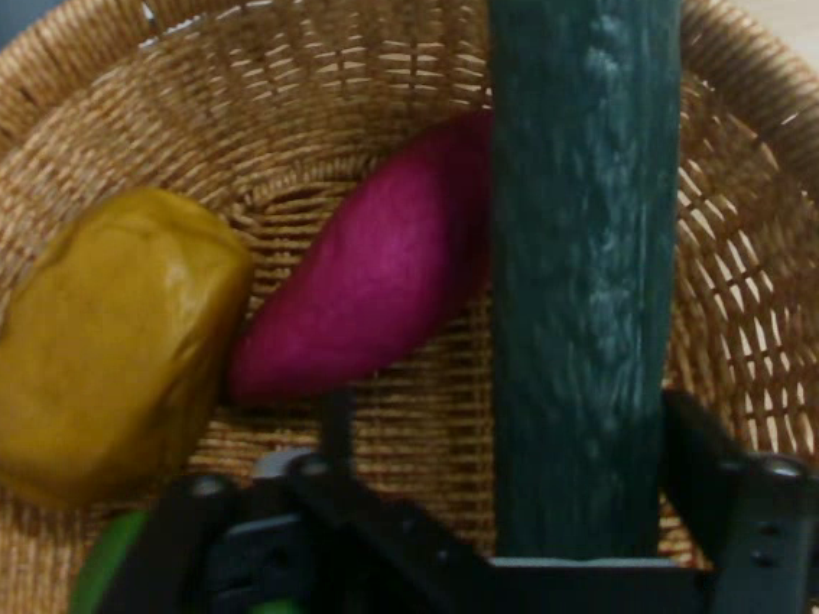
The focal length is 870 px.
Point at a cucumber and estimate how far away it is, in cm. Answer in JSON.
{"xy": [587, 224], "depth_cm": 16.7}
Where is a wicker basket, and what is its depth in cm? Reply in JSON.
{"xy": [330, 51], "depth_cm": 25.1}
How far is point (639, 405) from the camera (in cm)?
16.9
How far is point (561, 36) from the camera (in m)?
0.167
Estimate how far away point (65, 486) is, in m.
0.226
